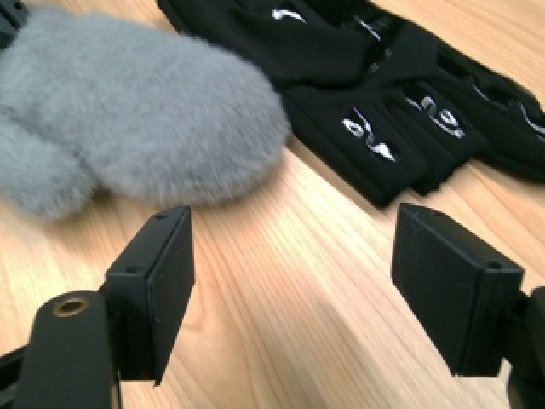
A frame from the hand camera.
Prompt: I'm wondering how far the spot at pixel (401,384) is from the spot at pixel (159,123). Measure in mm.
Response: ~126 millimeters

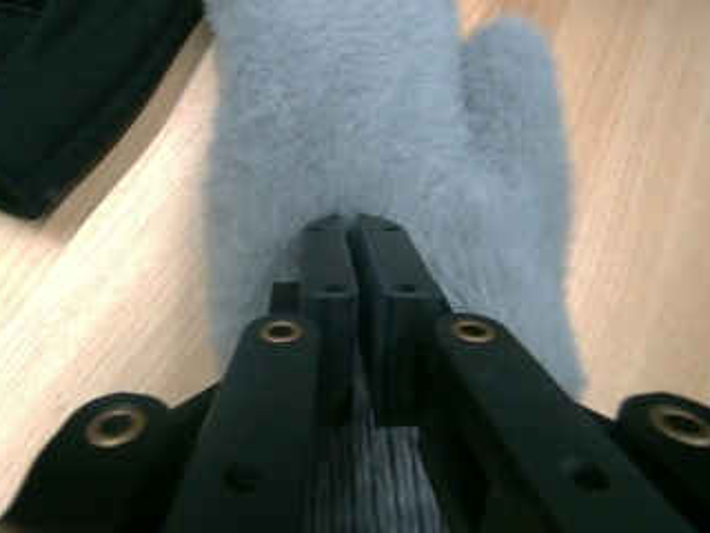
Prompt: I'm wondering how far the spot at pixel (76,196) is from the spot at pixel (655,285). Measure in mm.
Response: ~172 millimeters

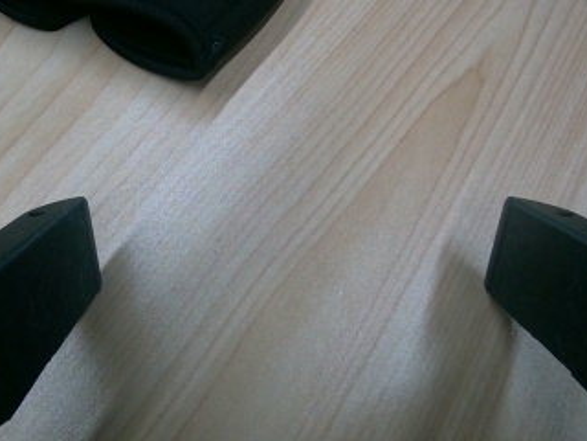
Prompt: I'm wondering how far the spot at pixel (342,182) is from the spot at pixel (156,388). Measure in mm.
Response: ~67 millimeters

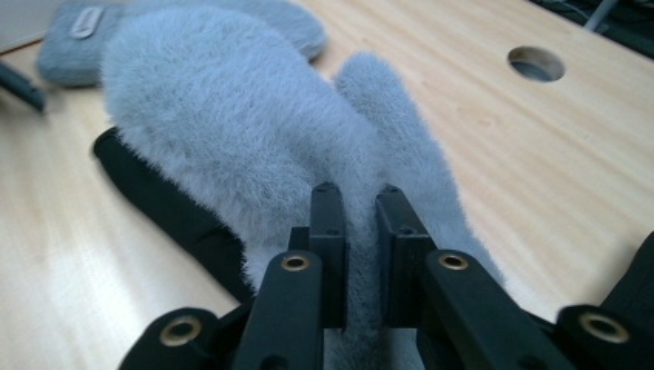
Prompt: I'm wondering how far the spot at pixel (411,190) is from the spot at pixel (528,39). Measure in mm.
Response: ~302 millimeters

